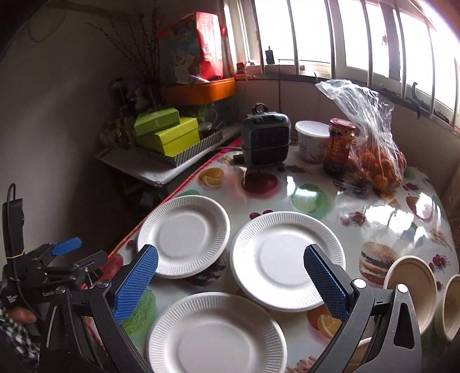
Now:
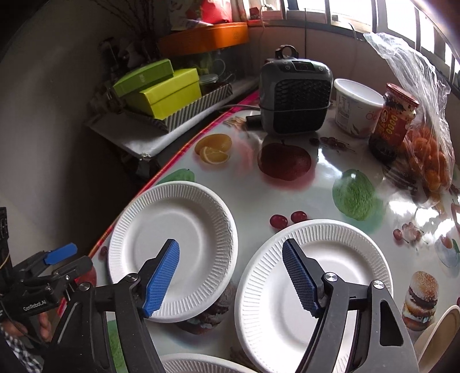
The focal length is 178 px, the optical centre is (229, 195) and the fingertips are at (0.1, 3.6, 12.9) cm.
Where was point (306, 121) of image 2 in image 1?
[274, 155]
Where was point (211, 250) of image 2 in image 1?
[213, 233]
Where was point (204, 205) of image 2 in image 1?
[208, 207]
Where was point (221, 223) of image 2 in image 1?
[220, 217]
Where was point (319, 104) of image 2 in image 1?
[281, 142]
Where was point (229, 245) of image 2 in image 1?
[225, 229]
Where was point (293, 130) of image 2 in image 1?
[265, 162]
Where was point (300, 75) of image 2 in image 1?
[267, 125]
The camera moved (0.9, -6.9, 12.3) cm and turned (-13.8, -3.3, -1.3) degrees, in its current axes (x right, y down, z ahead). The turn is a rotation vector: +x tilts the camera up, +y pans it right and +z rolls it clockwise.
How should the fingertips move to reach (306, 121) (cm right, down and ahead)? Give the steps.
Same point in image 1: (274, 155)
Lens distortion: too large to triangulate
Estimated depth ~ 24.9 cm
Right of the camera ~ 12.4 cm
Down from the camera ~ -12.0 cm
Offset = (right, down, depth) - fingertips = (12.4, -12.0, 24.9) - (0.1, 3.6, 12.9) = (12.3, -15.6, 12.0) cm
Between the fingers? no
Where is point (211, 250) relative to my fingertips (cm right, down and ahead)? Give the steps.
Same point in image 1: (213, 233)
Lens distortion: small
Corrected for the turn = (213, 233) rotated by (13.8, 3.3, 1.3) degrees = (223, 189)
Disparity in y = 189 - 250 = -61 px
Pixels from centre = 189 - 195 = -6 px
Depth = (focal length * move down - pixels from centre * move ahead) / disparity = (178 * (-6.9) - (-6) * 12.3) / (-61) = (-1228.2 - (-73.8)) / (-61) = -1154.4 / (-61) = 18.9 cm
Right of the camera ~ -2.0 cm
Down from the camera ~ 6.1 cm
Offset = (right, down, depth) - fingertips = (-2.0, 6.1, 18.9) - (0.1, 3.6, 12.9) = (-2.1, 2.5, 6.0) cm
Between the fingers? no
